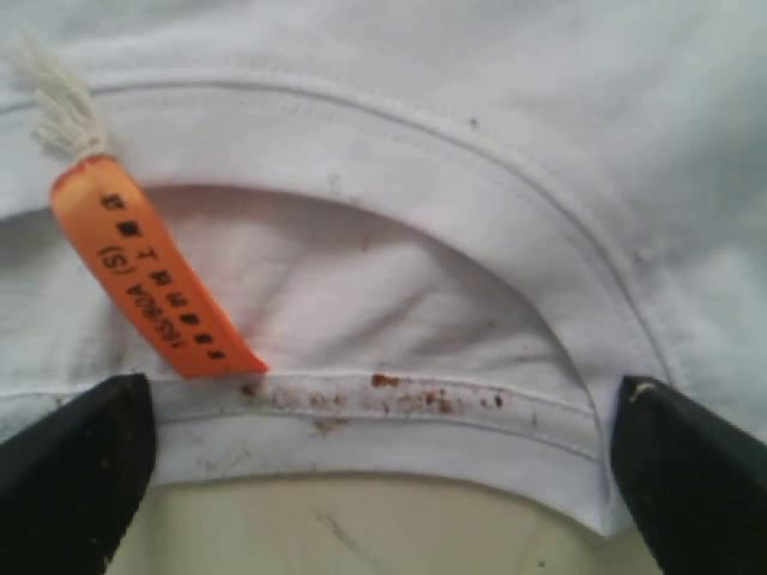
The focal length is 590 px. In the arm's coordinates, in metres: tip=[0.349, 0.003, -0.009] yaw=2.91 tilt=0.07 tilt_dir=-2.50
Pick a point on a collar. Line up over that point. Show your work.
Collar: at (396, 413)
Where the gripper would land: (388, 408)
Offset right in the picture ~ 0.002 m
Offset up in the picture ~ -0.001 m
Picture right, in the arm's axes = (cos(yaw), sin(yaw)) = (cos(2.91), sin(2.91)) = (-0.973, 0.230)
Picture up, in the arm's axes = (-sin(yaw), cos(yaw)) = (-0.230, -0.973)
Move = offset right * picture right + offset up * picture up = 0.002 * (-0.973, 0.230) + (-0.001) * (-0.230, -0.973) = (-0.002, 0.001) m
Goal = tip + move = (0.349, 0.003) + (-0.002, 0.001) = (0.347, 0.004) m
Length of the move = sqrt((-0.002)**2 + 0.001**2) = 0.002 m
Lined up before the move (within 0.02 m)? 0.002 < 0.02, so yes
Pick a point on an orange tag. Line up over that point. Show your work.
Orange tag: at (149, 270)
Where the gripper would land: (388, 408)
Offset right in the picture ~ -0.042 m
Offset up in the picture ~ 0.034 m
Picture right, in the arm's axes = (cos(yaw), sin(yaw)) = (cos(2.91), sin(2.91)) = (-0.973, 0.230)
Picture up, in the arm's axes = (-sin(yaw), cos(yaw)) = (-0.230, -0.973)
Move = offset right * picture right + offset up * picture up = -0.042 * (-0.973, 0.230) + 0.034 * (-0.230, -0.973) = (0.033, -0.043) m
Goal = tip + move = (0.349, 0.003) + (0.033, -0.043) = (0.382, -0.040) m
Length of the move = sqrt(0.033**2 + (-0.043)**2) = 0.054 m
Lined up before the move (within 0.02 m)? 0.054 >= 0.02, so no
